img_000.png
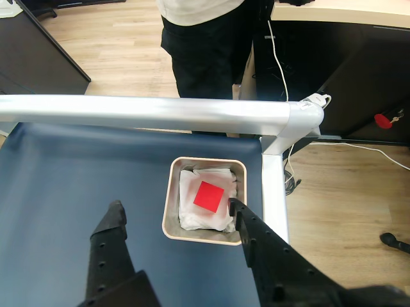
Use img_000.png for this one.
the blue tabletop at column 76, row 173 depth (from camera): 25.0 cm
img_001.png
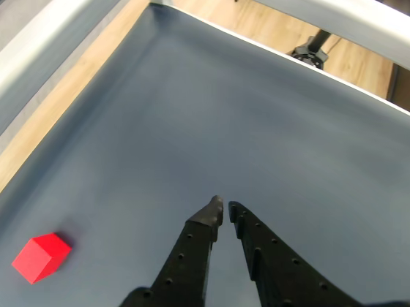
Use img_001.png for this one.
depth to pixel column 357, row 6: 17.8 cm
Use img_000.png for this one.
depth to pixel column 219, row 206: 18.2 cm
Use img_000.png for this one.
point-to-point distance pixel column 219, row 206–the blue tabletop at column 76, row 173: 23.0 cm
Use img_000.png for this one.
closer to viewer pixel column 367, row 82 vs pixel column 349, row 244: pixel column 367, row 82
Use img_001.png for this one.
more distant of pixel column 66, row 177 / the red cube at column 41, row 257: pixel column 66, row 177
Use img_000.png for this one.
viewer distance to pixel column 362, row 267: 80.1 cm
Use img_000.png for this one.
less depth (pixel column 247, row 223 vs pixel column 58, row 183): pixel column 247, row 223
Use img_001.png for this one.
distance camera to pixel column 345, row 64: 113.4 cm
